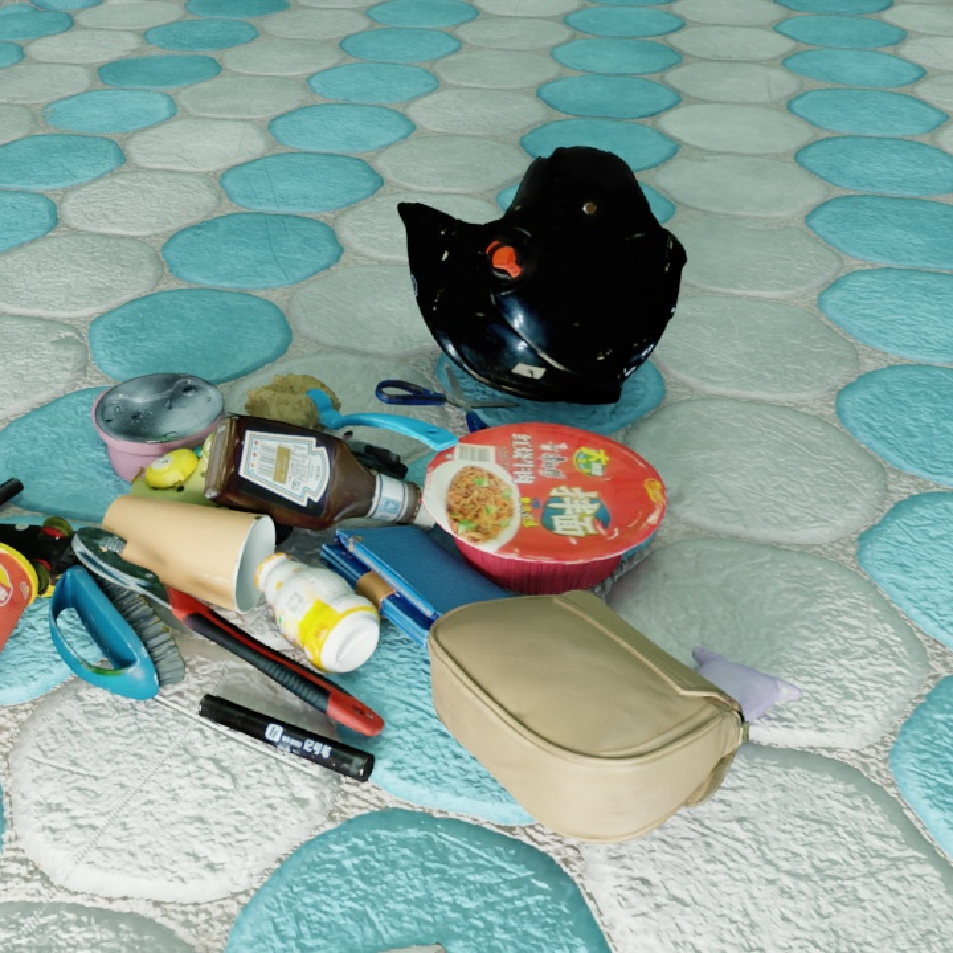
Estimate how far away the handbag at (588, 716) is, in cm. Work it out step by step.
Edge pixels: (448, 613), (702, 802)
Real size across the view ≈ 20.4 cm
Size in pixels = √((702 - 448)² + (802 - 613)²) = 317 px
Focal length ≈ 1210 px
Distance = focal length · real size / size in pixels = 1210 · 20.4 / 317 = 77.9 cm
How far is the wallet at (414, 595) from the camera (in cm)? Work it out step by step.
Edge pixels: (321, 549), (511, 594)
Real size across the view ≈ 14.9 cm
Size in pixels = √((511 - 321)² + (594 - 549)²) = 195 px
Distance = focal length · real size / size in pixels = 1210 · 14.9 / 195 = 92.5 cm
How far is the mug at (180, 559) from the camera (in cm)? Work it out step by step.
Edge pixels: (106, 511), (269, 555)
Real size across the view ≈ 13.1 cm
Size in pixels = √((269 - 106)² + (555 - 511)²) = 169 px
Distance = focal length · real size / size in pixels = 1210 · 13.1 / 169 = 93.8 cm
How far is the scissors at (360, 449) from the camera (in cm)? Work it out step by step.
Edge pixels: (263, 417), (403, 477)
Real size across the view ≈ 13.5 cm
Size in pixels = √((403 - 263)² + (477 - 417)²) = 152 px
Distance = focal length · real size / size in pixels = 1210 · 13.5 / 152 = 107.5 cm
